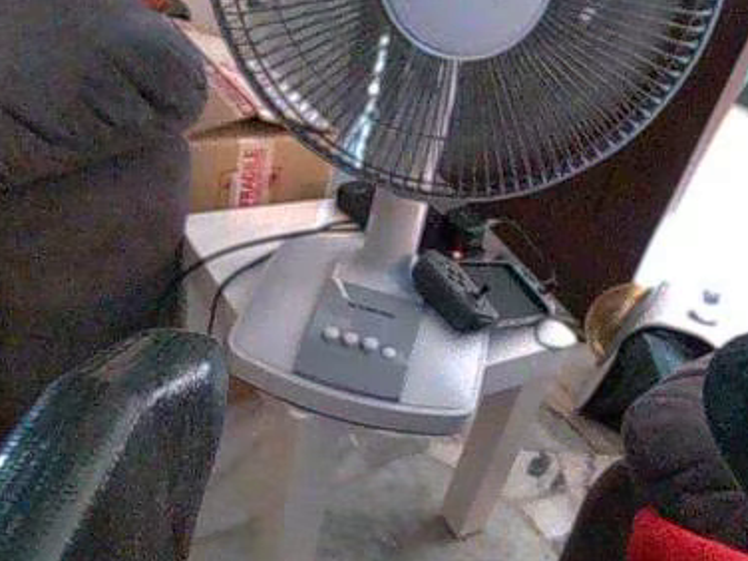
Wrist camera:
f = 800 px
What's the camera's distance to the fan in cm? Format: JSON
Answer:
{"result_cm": 49.2}
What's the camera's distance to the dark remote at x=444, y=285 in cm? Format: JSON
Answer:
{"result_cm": 79.4}
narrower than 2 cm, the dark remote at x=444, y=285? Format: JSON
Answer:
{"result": false}
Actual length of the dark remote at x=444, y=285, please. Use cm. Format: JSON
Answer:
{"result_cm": 9.6}
